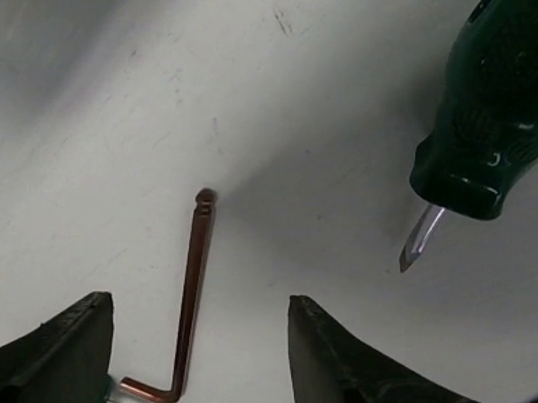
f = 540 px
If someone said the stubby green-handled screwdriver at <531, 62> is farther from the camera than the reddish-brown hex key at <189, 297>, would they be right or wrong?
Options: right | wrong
wrong
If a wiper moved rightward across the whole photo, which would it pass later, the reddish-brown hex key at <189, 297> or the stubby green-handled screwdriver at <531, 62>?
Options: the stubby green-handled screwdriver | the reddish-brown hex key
the stubby green-handled screwdriver
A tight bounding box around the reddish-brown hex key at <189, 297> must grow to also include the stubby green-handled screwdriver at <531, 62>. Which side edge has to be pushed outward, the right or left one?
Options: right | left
right
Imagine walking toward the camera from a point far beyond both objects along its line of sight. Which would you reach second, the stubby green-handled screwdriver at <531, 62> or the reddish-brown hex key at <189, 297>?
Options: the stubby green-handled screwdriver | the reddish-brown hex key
the stubby green-handled screwdriver
